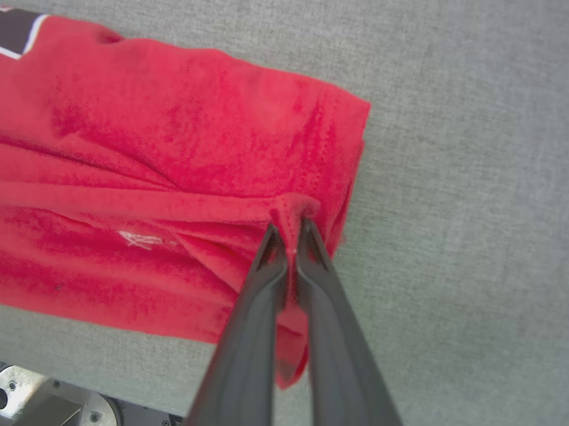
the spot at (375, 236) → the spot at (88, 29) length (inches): 6
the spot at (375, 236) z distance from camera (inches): 5
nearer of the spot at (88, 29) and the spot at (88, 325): spot at (88, 29)
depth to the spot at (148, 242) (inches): 5
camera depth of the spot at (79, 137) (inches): 5
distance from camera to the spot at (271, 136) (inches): 4
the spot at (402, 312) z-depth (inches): 5
